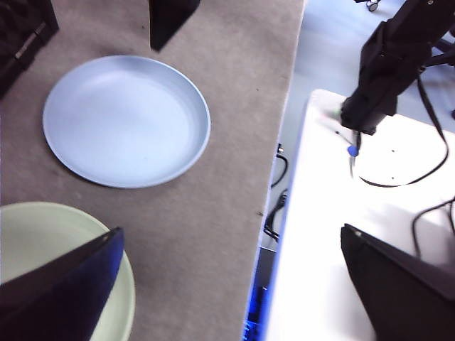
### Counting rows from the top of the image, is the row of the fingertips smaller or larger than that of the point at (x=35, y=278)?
Smaller.

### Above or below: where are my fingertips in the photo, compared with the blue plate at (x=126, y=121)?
Below.

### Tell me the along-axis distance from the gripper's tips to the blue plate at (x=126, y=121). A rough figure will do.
Approx. 0.31 m.

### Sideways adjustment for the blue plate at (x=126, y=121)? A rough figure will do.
Left 0.14 m.

